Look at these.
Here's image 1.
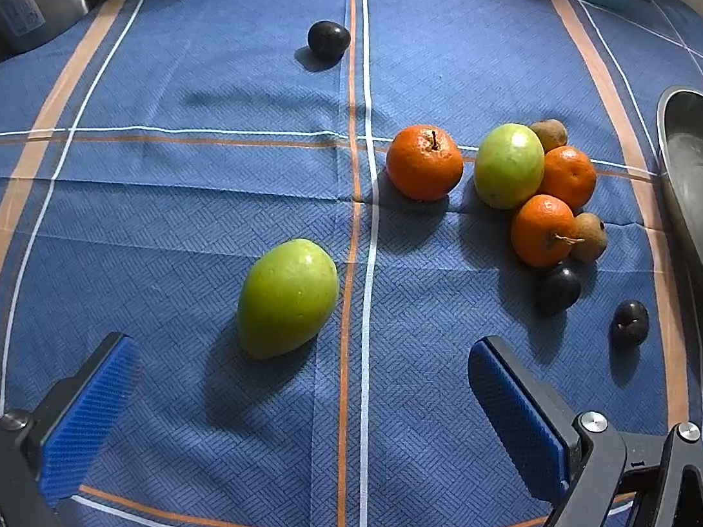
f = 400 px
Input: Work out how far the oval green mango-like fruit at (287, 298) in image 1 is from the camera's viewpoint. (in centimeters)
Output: 15.4 cm.
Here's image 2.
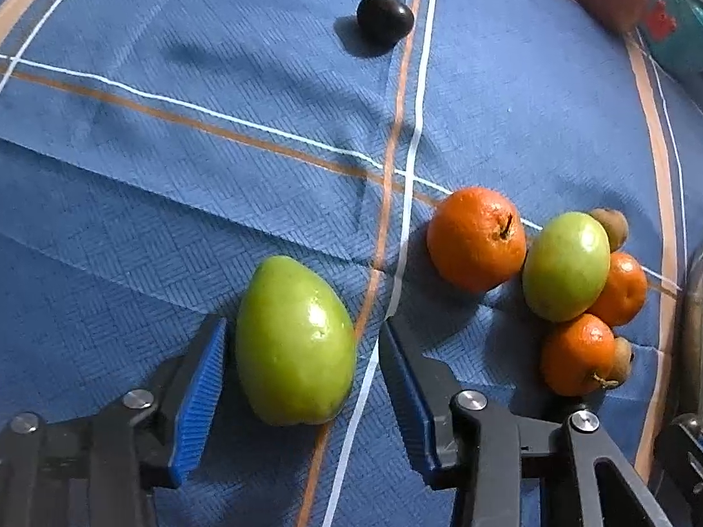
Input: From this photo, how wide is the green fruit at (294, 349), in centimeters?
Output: 3.6 cm.
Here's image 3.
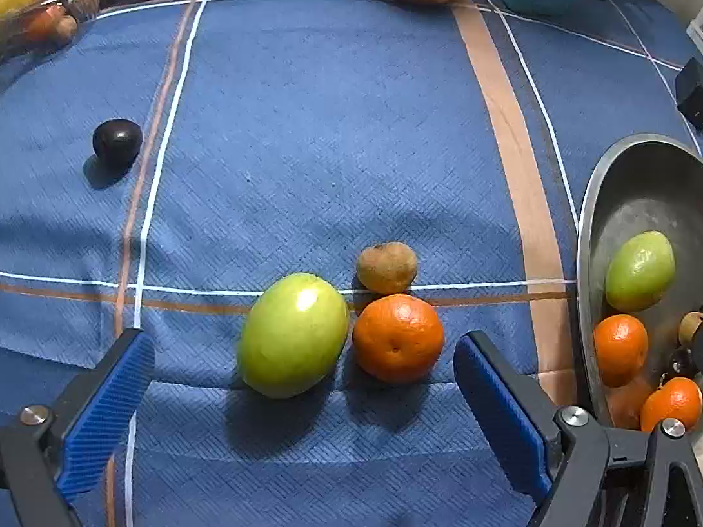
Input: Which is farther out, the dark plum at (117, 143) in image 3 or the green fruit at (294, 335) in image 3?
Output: The dark plum.
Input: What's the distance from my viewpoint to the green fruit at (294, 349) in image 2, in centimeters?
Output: 10.3 cm.
